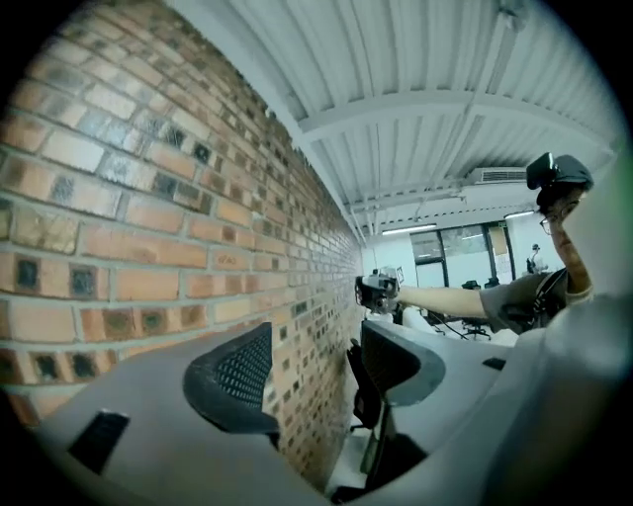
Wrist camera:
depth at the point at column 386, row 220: 3.60 meters
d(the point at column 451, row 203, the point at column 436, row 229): 1.10 meters
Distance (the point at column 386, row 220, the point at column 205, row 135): 3.97 meters
